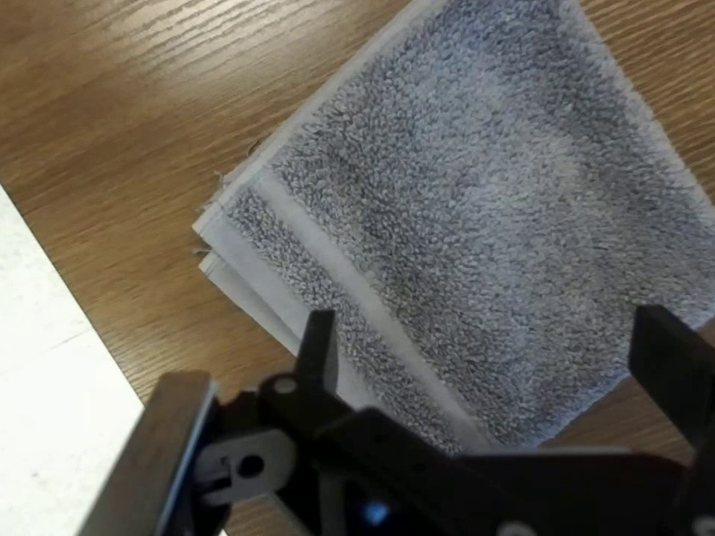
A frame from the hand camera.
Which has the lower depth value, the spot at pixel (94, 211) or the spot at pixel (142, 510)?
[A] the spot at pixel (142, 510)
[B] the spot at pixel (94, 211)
A
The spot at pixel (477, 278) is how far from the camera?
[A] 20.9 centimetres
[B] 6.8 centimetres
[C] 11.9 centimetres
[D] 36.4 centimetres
A
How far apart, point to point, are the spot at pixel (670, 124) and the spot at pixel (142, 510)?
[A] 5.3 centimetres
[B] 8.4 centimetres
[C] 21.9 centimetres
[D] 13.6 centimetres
C
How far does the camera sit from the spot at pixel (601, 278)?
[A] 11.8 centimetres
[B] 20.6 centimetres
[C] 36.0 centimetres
B
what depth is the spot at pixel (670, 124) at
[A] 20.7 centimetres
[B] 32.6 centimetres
A
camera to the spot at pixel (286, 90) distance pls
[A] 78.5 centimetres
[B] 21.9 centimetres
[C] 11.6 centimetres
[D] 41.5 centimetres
B
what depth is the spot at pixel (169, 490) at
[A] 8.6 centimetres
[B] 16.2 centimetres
A
